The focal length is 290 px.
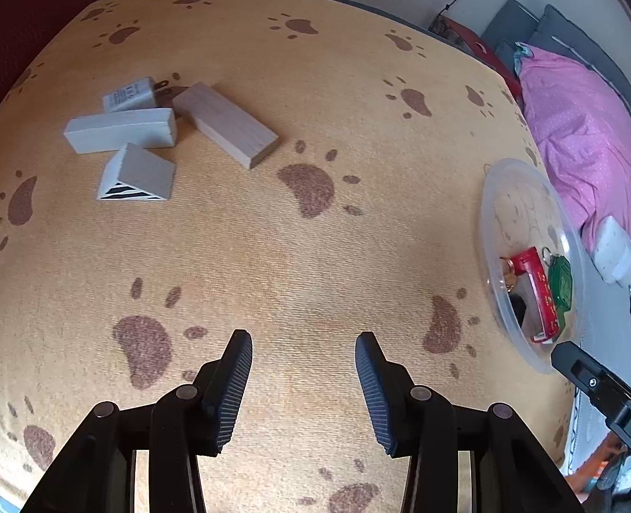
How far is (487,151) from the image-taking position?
287 millimetres

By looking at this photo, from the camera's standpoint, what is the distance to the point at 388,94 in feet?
0.859

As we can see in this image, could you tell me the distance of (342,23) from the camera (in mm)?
293

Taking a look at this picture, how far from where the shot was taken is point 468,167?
264 millimetres

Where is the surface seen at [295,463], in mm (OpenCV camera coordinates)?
(-11, 132, 149)

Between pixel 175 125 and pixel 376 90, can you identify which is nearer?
pixel 175 125

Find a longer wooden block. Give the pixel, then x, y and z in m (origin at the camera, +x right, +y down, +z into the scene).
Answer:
(226, 131), at (-0.062, -0.090, 0.185)

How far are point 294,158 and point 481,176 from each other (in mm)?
205

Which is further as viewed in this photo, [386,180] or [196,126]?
[386,180]

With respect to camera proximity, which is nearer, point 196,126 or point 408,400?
point 408,400

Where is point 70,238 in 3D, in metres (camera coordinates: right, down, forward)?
(-0.171, -0.014, 0.148)

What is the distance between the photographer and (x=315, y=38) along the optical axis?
26.5 cm

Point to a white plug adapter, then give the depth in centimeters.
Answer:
(128, 93), 16.6 centimeters

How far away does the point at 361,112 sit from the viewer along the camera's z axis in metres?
0.241

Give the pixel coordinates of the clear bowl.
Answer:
[530,264]

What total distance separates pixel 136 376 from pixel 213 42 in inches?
12.30

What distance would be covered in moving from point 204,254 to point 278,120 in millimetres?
125

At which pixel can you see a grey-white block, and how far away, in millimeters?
(121,131), 156 millimeters

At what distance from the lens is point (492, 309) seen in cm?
22.2

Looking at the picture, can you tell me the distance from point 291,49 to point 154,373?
317mm

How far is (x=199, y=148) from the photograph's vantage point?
0.191m
